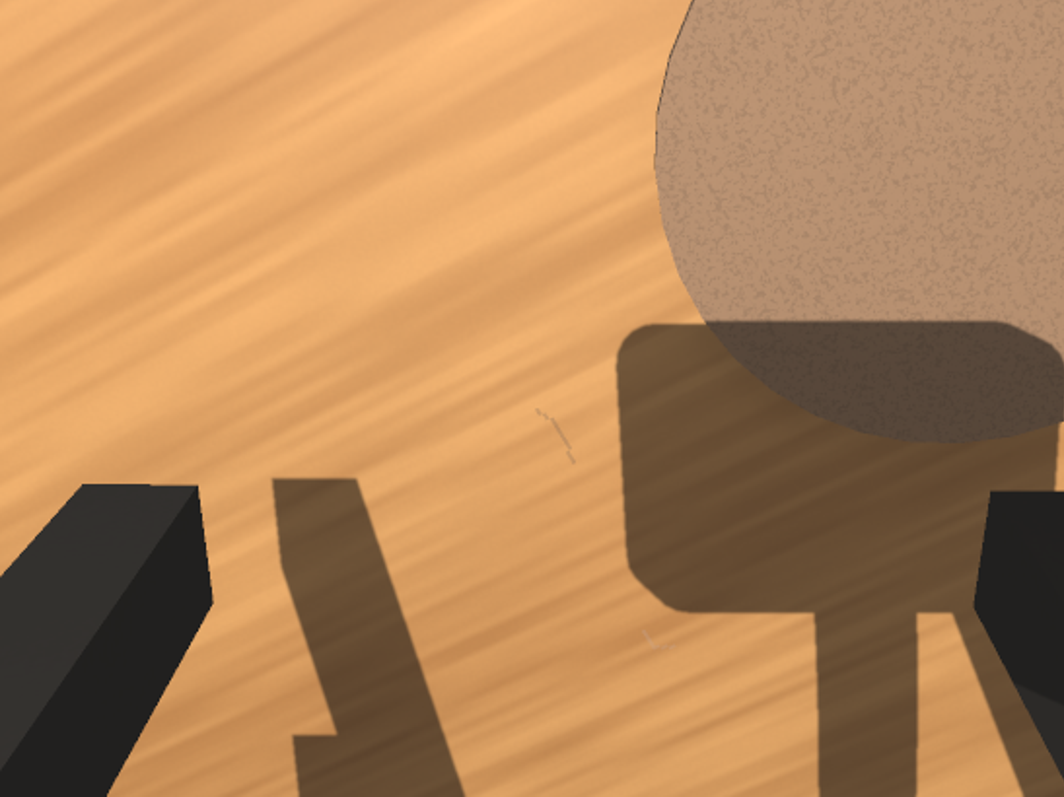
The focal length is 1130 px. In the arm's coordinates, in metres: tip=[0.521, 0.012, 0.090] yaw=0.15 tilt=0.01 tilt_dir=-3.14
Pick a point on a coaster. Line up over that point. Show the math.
Coaster: pixel (963, 138)
Where the gripper would land: (601, 380)
Error right in the picture ≈ 0.056 m
Error up in the picture ≈ 0.042 m
Picture right, in the arm's axes = (cos(yaw), sin(yaw)) = (cos(0.15), sin(0.15)) = (0.989, 0.149)
Picture up, in the arm's axes = (-sin(yaw), cos(yaw)) = (-0.149, 0.989)
Move = error right × picture right + error up × picture up = 0.056 × (0.989, 0.149) + 0.042 × (-0.149, 0.989) = (0.049, 0.050) m
Goal = tip + move = (0.521, 0.012) + (0.049, 0.050) = (0.570, 0.062) m
Distance to move = √(0.049² + 0.050²) = 0.070 m
Lined up already (within 0.02 m)? 0.070 ≥ 0.02, so no
